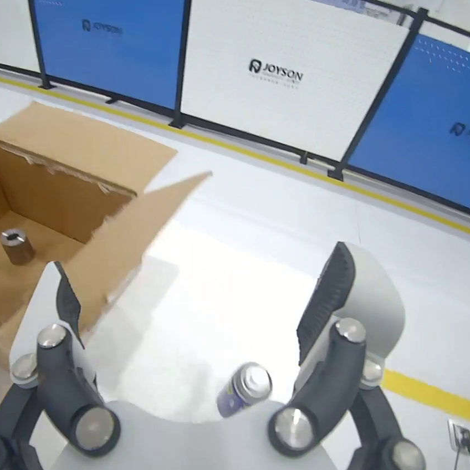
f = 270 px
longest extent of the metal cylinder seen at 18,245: 6 centimetres
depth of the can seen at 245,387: 27 centimetres
